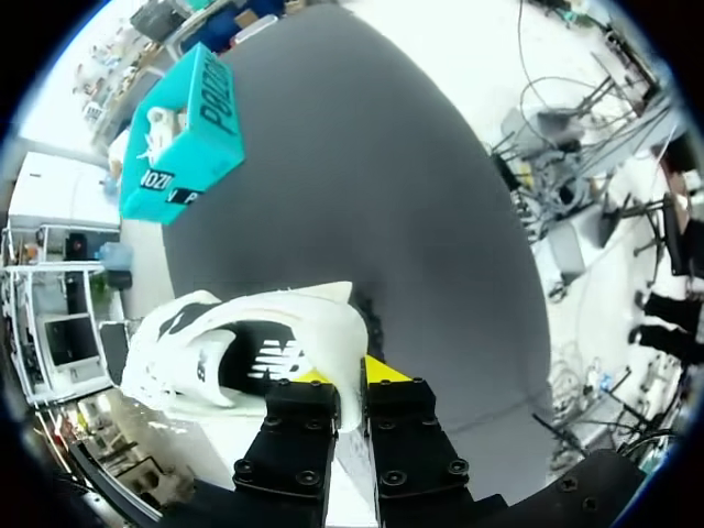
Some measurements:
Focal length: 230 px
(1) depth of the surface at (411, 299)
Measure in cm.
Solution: 32.7 cm.
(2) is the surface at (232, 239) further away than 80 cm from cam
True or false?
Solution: False.
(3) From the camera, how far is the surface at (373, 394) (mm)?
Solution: 78 mm.
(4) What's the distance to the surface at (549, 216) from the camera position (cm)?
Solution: 78.0 cm.
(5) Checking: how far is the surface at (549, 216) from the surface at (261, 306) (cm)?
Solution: 120.7 cm.
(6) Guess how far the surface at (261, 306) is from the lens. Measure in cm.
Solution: 11.9 cm.
